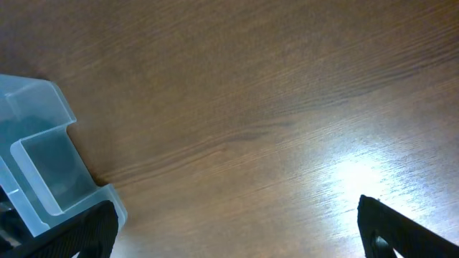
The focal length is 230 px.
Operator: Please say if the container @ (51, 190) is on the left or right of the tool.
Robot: Should be left.
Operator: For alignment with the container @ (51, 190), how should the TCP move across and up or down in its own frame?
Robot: Go 19.9 cm to the left and 10.1 cm down.
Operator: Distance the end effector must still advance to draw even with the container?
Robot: Looks like 13.5 cm.
